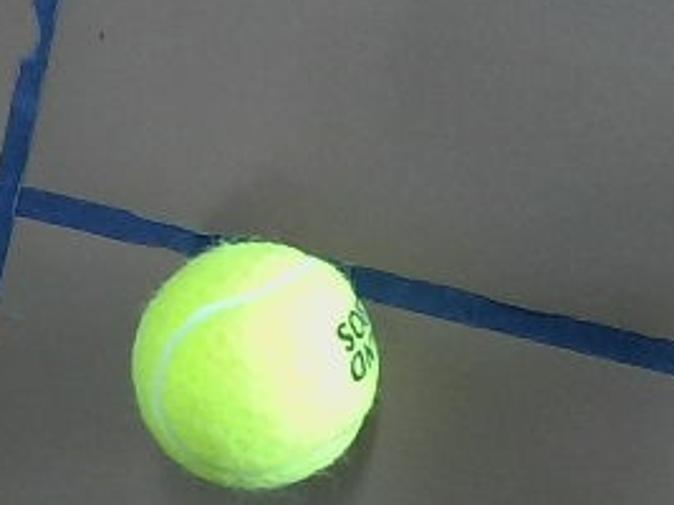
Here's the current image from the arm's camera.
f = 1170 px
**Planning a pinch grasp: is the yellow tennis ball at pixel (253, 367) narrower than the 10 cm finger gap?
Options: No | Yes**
Yes

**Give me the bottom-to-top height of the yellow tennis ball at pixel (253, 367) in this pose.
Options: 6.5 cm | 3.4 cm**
6.5 cm

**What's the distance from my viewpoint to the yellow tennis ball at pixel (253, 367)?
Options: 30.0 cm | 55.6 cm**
30.0 cm

